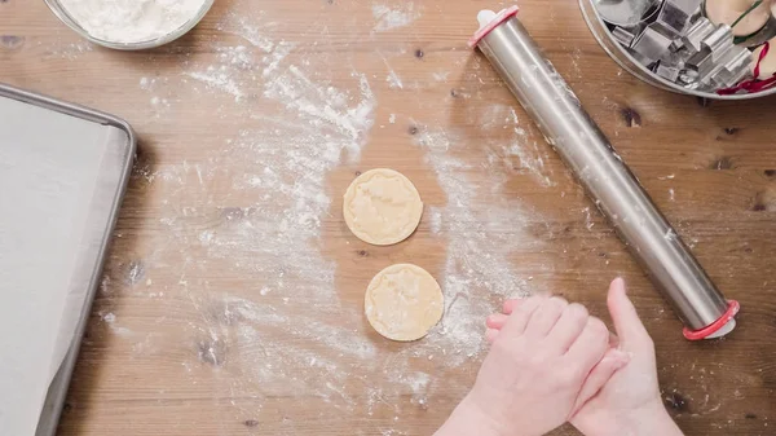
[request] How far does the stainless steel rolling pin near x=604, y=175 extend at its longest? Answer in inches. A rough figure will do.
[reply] It's 16 inches long.
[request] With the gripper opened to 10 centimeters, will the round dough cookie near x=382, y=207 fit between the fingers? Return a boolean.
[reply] true
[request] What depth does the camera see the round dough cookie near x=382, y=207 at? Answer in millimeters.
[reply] Approximately 1107 millimeters.
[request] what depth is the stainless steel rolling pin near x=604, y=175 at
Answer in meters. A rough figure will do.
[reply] Approximately 1.08 meters.
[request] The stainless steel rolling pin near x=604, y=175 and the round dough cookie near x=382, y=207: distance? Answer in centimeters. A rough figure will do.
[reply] Roughly 23 centimeters in a straight line.
